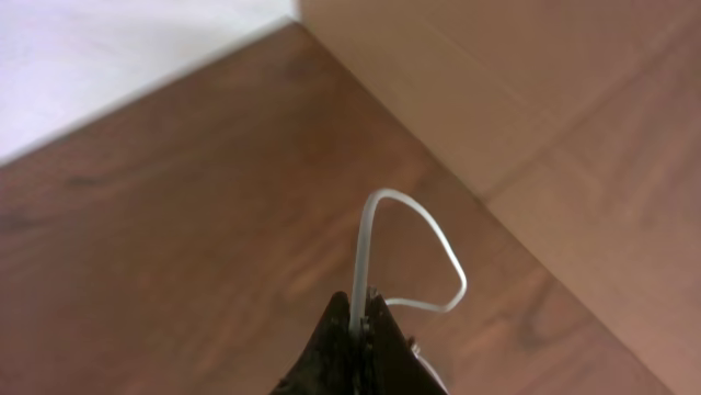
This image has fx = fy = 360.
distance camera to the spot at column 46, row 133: 431 millimetres
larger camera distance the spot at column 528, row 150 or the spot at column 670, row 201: the spot at column 528, row 150
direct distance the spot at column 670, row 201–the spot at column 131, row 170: 548 millimetres
